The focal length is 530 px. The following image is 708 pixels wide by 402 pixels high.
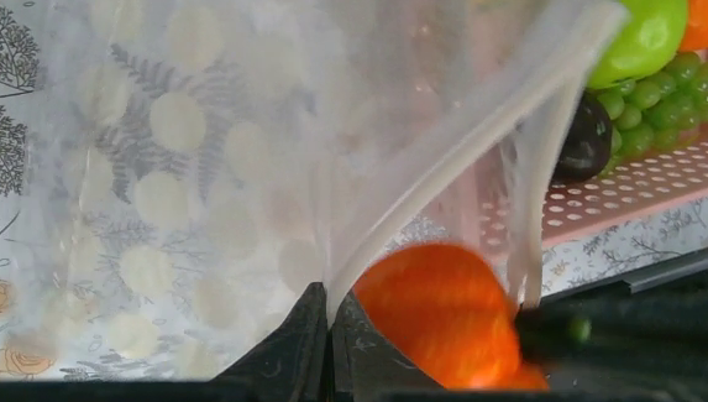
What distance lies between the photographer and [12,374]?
11.62 inches

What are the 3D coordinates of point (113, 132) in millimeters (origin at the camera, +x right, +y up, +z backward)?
(-131, 37, -286)

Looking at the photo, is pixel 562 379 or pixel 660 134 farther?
pixel 660 134

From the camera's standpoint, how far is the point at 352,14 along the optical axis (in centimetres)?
31.5

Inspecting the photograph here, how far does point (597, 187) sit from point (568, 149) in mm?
49

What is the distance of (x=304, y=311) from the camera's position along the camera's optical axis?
0.117 m

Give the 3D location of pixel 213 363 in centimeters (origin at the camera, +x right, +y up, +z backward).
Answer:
(-9.3, -10.7, -34.2)

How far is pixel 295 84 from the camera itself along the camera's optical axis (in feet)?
1.045

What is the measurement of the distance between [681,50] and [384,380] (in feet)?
1.302

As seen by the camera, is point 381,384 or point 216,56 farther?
point 216,56

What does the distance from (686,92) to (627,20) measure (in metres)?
0.127

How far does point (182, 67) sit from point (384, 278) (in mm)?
196

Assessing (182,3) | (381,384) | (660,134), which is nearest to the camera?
(381,384)

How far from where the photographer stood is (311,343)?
0.097 meters

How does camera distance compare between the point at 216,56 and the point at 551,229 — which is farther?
the point at 551,229

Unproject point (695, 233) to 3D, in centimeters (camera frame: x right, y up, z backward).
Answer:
(31.3, -3.0, -49.3)

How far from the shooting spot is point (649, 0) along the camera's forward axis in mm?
309

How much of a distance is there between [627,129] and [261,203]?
0.843ft

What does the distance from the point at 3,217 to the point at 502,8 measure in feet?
0.948

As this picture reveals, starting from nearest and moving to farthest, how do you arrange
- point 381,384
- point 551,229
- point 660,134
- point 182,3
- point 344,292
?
point 381,384 → point 344,292 → point 182,3 → point 551,229 → point 660,134

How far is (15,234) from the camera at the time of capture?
0.915 feet

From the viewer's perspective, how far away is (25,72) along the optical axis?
26.4 centimetres

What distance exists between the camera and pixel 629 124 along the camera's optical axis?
37.3 cm
